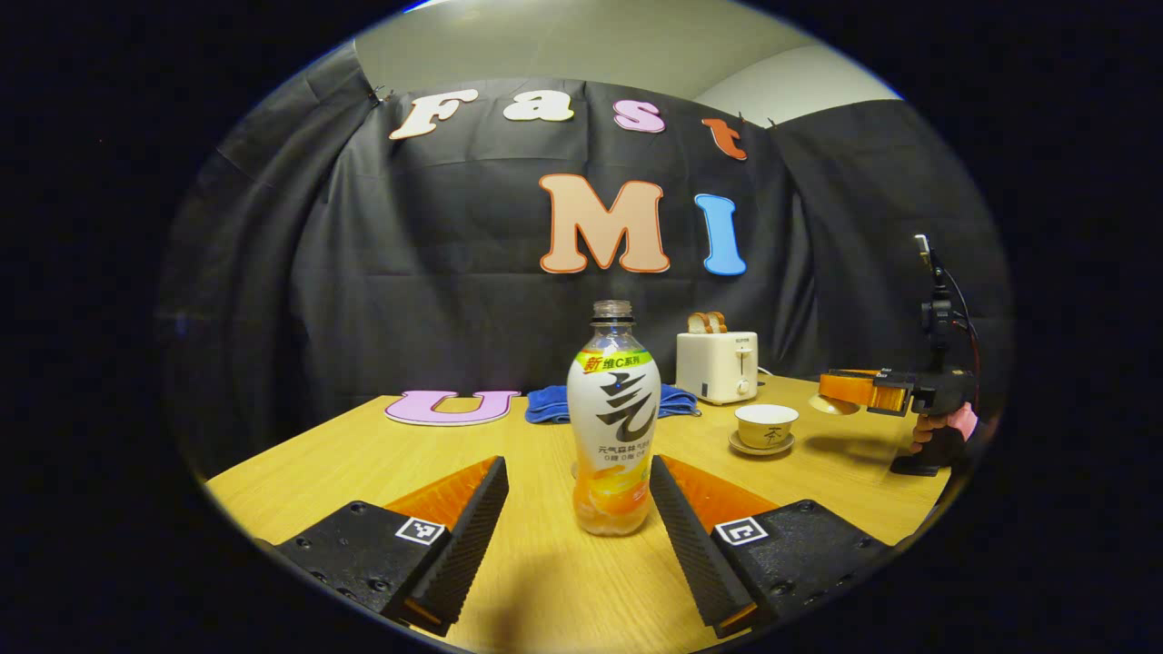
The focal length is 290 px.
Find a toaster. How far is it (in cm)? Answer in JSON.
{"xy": [716, 361], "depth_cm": 61.3}
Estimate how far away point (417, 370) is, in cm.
72.4
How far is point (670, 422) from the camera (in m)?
0.502
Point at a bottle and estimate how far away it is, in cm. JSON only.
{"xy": [611, 382], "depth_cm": 15.9}
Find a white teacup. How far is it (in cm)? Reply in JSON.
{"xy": [765, 419], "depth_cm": 32.1}
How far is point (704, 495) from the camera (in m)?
0.097
